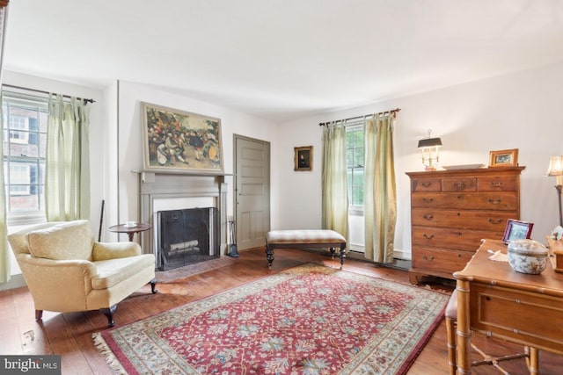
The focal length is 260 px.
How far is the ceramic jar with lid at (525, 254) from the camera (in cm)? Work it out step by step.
Edge pixels: (507, 257), (548, 257)
True size ≈ 18.6 cm
Apparent size = 548 - 507 = 41 px
Distance from the camera = focal length * true size / apparent size = 260 * 18.6 / 41 = 118.0 cm
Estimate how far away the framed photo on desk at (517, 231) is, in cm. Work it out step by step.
Edge pixels: (504, 231), (532, 231)
True size ≈ 18.7 cm
Apparent size = 532 - 504 = 28 px
Distance from the camera = focal length * true size / apparent size = 260 * 18.7 / 28 = 173.6 cm
